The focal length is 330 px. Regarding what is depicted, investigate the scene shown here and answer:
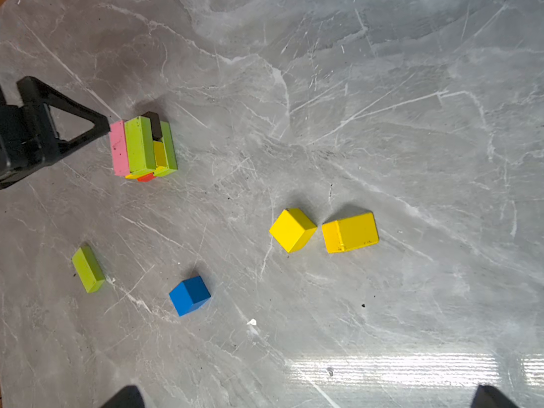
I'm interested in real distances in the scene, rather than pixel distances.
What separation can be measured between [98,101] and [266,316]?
394 millimetres

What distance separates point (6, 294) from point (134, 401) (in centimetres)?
76.5

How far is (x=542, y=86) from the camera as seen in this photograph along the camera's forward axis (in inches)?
9.45

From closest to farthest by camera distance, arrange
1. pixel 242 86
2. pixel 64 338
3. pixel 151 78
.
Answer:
pixel 242 86
pixel 151 78
pixel 64 338

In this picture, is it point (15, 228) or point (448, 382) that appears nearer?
point (448, 382)

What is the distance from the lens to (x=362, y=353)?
1.045 ft

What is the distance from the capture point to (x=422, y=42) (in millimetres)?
287

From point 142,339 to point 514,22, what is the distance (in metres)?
0.545

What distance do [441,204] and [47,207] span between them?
61.8cm

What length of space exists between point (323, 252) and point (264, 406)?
18.7 cm

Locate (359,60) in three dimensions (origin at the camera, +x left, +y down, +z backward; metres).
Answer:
(-0.086, -0.130, -0.319)

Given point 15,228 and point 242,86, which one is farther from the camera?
point 15,228

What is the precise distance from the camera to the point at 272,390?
376 millimetres

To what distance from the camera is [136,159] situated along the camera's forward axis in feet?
1.376

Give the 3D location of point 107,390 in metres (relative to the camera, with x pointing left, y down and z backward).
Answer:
(0.246, 0.268, -0.532)

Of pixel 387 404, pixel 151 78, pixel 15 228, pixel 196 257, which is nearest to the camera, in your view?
pixel 387 404

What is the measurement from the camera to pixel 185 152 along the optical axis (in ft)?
1.449

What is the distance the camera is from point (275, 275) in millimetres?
371

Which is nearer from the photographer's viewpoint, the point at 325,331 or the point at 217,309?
the point at 325,331

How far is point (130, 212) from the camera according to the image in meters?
0.497

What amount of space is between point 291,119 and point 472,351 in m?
0.269

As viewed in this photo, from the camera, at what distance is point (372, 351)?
0.313m

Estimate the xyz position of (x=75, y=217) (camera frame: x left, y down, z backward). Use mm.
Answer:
(308, 22, -568)
